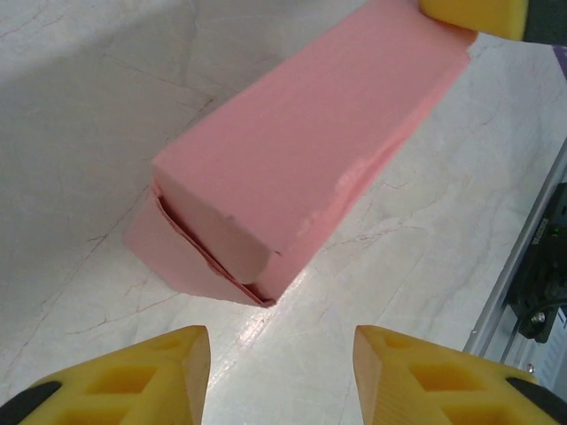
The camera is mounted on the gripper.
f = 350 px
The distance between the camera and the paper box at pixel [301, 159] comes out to 91 mm.
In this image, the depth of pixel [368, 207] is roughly 257 mm.
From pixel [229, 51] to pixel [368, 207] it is 143 mm.
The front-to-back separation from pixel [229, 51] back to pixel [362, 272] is 36 mm.
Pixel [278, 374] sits 205 mm from the camera.
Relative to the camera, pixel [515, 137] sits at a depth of 386 mm.
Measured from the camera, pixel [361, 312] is 243 mm away.
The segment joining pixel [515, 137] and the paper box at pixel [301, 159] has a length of 400 mm.
